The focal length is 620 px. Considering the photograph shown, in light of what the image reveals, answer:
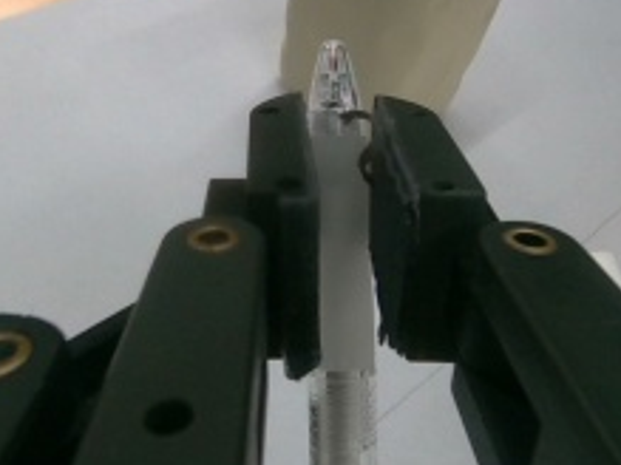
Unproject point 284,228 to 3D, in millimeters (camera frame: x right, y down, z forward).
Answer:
(-4, -1, 85)

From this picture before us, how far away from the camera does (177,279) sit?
71 millimetres

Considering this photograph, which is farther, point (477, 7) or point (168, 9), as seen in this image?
point (168, 9)

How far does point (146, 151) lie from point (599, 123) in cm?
26.3

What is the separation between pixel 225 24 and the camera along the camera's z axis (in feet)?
1.20

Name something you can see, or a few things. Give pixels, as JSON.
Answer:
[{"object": "clear pen", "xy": [341, 293]}]

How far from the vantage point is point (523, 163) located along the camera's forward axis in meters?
0.34

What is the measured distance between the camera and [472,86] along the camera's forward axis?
1.204ft

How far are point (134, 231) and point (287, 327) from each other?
20.1 centimetres

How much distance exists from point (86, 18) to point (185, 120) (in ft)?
0.33

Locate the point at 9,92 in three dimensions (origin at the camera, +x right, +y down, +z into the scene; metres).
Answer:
(-0.155, -0.073, 0.308)

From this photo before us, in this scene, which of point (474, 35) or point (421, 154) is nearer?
point (421, 154)

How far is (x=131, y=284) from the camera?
25.9cm

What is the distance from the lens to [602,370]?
60mm

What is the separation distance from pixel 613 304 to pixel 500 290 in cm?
1.2

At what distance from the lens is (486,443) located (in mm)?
80

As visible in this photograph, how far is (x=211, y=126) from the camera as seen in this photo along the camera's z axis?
0.32 metres

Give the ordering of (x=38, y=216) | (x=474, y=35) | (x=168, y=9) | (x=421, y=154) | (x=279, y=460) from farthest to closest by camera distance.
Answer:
1. (x=168, y=9)
2. (x=474, y=35)
3. (x=38, y=216)
4. (x=279, y=460)
5. (x=421, y=154)
